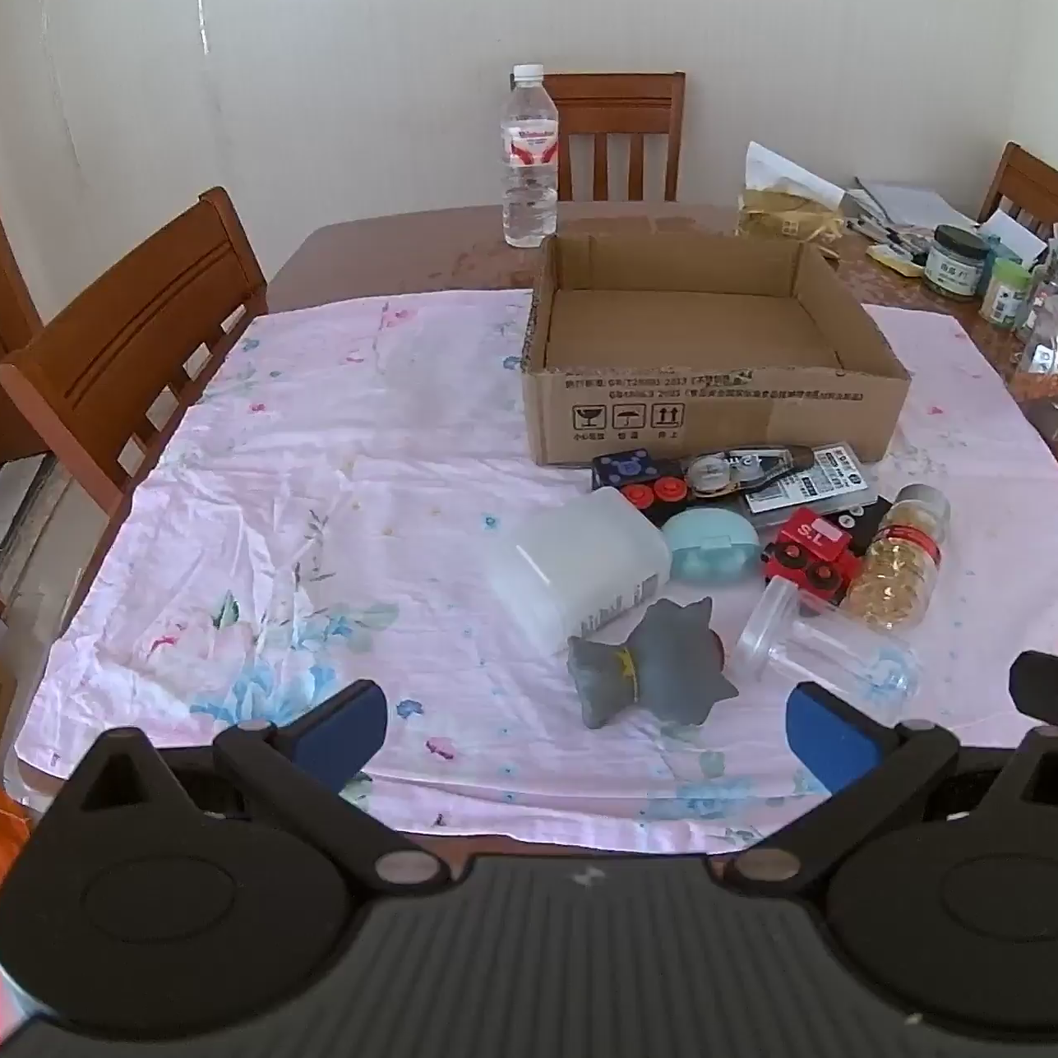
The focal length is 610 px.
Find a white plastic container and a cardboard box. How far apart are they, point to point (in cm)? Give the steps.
White plastic container: at (583, 562), depth ≈ 30.6 cm
Cardboard box: at (669, 344), depth ≈ 48.7 cm
Difference in the image plane ≈ 18.8 cm
Depth difference = 48.7 - 30.6 = 18.1 cm
Total distance = √(difference in the image plane² + depth difference²) = √(18.8² + 18.1²) = 26.1 cm
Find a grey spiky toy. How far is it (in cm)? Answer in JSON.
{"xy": [665, 666], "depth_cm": 26.8}
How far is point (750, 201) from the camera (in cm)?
64.1
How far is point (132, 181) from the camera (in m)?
1.08
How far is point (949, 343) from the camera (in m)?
0.53
